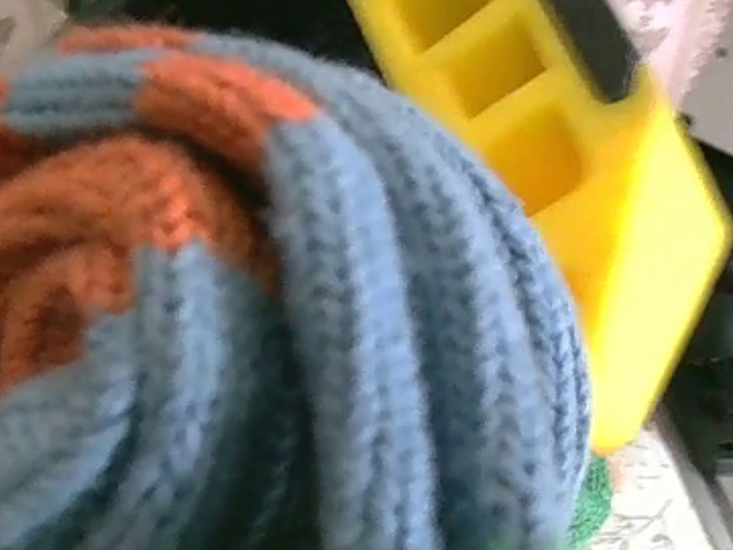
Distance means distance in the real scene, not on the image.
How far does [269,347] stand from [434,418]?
0.01m

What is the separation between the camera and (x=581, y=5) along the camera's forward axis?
86 millimetres

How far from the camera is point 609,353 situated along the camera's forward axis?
0.260ft

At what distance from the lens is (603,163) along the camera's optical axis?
0.08 meters

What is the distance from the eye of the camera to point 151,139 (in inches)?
2.29

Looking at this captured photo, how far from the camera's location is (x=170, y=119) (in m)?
0.06

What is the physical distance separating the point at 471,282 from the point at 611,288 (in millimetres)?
30

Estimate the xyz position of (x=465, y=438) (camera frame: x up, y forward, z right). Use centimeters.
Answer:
(-1.1, 5.2, 0.7)

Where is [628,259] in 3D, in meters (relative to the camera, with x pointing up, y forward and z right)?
(0.002, 0.080, 0.027)

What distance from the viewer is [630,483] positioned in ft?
1.35

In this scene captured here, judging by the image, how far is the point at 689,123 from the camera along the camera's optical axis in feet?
1.34

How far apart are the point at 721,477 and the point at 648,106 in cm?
39.2

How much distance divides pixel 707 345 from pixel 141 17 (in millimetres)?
417

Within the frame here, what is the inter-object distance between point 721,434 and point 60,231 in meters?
0.44

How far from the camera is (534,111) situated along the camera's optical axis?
0.09 meters

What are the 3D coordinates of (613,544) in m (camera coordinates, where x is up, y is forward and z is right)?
(-0.131, 0.379, 0.121)

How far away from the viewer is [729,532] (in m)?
0.39

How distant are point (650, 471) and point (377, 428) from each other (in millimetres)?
408
